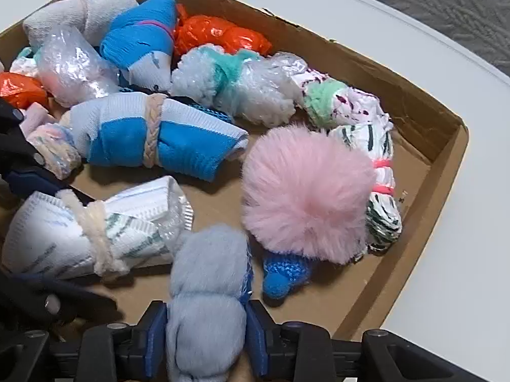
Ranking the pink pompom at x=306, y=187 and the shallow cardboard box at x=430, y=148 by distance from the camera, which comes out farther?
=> The shallow cardboard box.
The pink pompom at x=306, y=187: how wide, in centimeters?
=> I'd put it at 5.6 centimeters.
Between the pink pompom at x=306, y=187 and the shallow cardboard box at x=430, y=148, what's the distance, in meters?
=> That's roughly 0.113 meters.
